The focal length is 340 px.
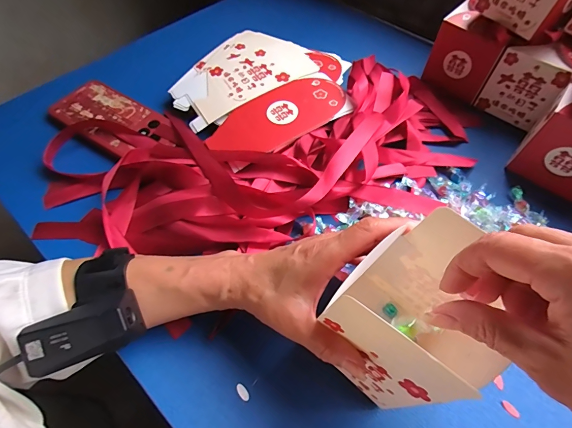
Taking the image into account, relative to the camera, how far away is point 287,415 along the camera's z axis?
0.252m

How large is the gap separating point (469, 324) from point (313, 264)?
9.6cm

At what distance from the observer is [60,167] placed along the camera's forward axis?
390mm

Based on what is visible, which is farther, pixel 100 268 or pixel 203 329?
pixel 203 329

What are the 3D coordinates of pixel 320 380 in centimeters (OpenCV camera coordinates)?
(2.8, 13.2, 26.6)

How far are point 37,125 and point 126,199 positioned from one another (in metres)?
0.187

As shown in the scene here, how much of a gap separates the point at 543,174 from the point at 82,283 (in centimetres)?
46.3

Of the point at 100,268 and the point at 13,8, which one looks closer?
the point at 100,268

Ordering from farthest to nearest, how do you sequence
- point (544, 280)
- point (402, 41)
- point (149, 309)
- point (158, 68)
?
point (402, 41)
point (158, 68)
point (149, 309)
point (544, 280)

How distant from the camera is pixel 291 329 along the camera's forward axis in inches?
8.72

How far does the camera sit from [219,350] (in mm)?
276

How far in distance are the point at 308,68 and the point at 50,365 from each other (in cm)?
39.9

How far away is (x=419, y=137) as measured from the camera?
0.410 m

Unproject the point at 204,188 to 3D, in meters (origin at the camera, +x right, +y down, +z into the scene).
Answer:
(-0.081, -0.026, 0.336)

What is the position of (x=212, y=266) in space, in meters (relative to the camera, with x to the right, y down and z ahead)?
(-0.055, 0.040, 0.251)

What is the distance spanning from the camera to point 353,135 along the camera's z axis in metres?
0.368

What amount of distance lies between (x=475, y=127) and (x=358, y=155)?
0.630ft

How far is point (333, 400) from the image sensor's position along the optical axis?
10.17 inches

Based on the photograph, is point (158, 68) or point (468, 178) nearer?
point (468, 178)

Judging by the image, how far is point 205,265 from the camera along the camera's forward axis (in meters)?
0.253

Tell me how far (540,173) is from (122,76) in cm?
53.9

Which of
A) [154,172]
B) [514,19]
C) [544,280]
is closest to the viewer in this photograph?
[544,280]

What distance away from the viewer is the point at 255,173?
0.363m
